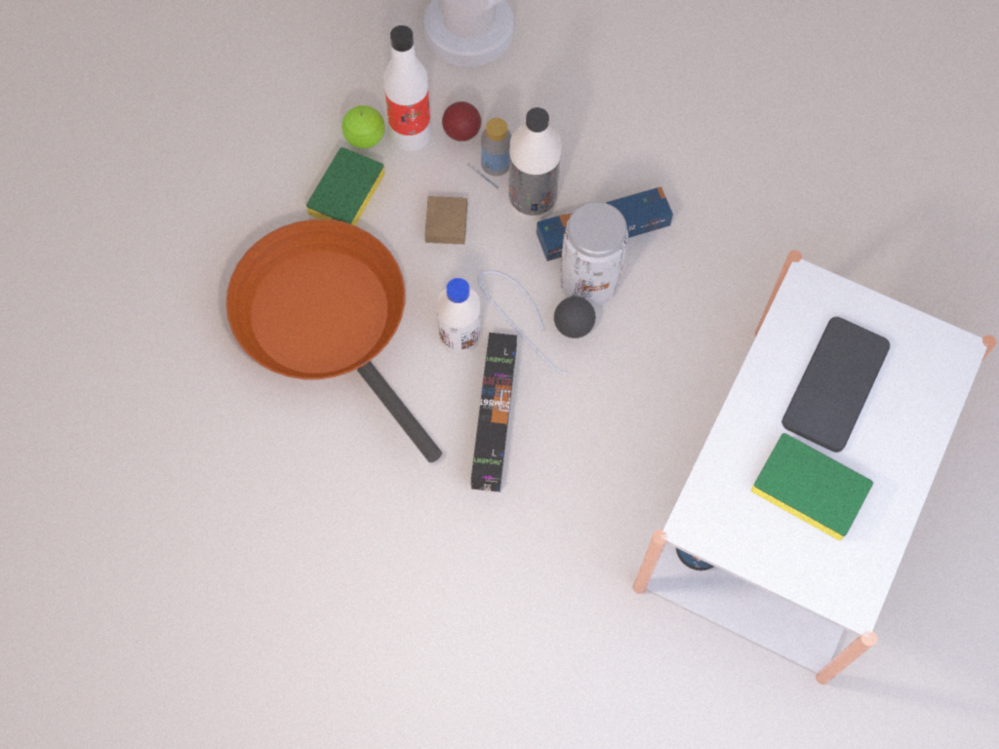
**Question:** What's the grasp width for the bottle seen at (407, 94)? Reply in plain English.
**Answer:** 0.2ft wide.

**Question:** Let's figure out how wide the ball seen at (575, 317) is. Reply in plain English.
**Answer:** 0.2ft, roughly.

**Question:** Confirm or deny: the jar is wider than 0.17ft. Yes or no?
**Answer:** yes

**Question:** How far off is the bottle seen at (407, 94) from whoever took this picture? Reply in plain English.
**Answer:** I'd say 6.1ft.

